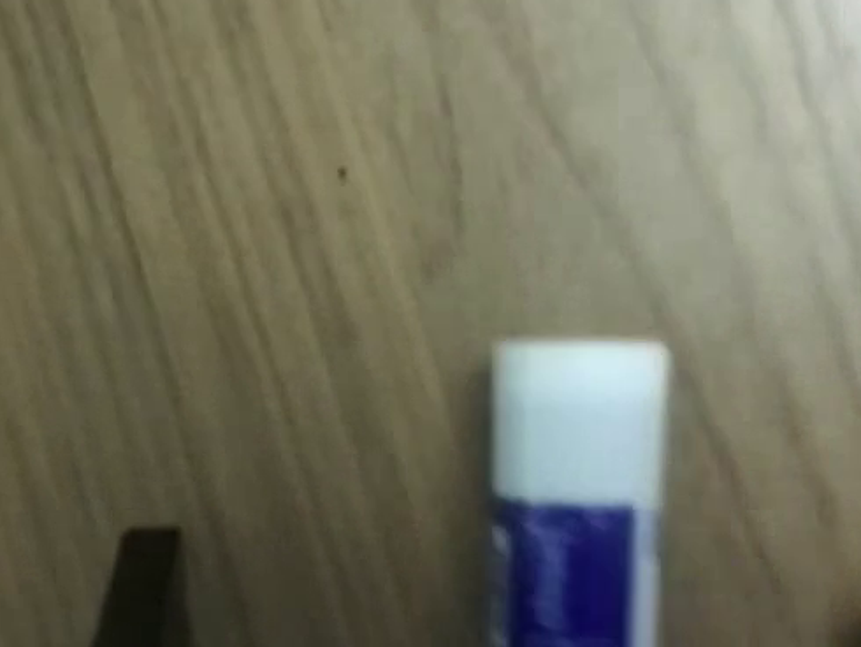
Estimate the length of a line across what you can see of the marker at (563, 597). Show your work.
Physical span ≈ 1.9 cm
Edges: (489, 597), (656, 599)
Apparent span = √((656 - 489)² + (599 - 597)²) = 167 px
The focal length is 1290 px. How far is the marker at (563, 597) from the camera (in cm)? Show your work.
Distance from the camera = focal length · physical span / apparent span = 1290 · 1.9 / 167 = 14.7 cm
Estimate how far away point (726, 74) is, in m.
0.149
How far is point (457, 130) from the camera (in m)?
0.156
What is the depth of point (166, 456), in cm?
16.7
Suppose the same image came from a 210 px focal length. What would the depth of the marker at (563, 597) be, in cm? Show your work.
Distance from the camera = focal length · physical span / apparent span = 210 · 1.9 / 167 = 2.4 cm
